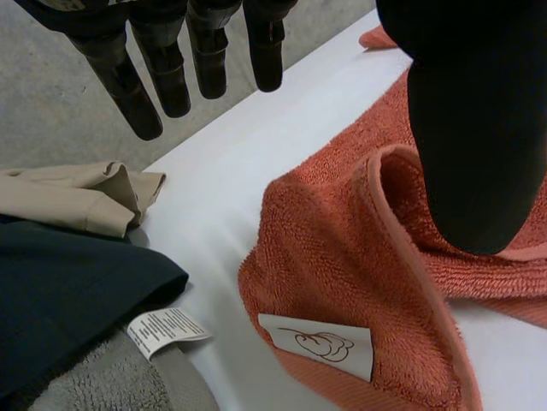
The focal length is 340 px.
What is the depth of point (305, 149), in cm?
35.5
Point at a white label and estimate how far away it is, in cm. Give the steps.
Position in the image: (162, 327)
Endpoints: (133, 341), (191, 319)
Apparent span = √((191 - 133)² + (341 - 319)²) = 62 px
Actual span ≈ 3.9 cm
Distance = focal length × actual span / apparent span = 340 × 3.9 / 62 = 21.4 cm
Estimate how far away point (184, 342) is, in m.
0.223
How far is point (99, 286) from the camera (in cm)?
22.8
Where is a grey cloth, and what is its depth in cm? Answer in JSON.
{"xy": [114, 377], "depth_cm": 18.1}
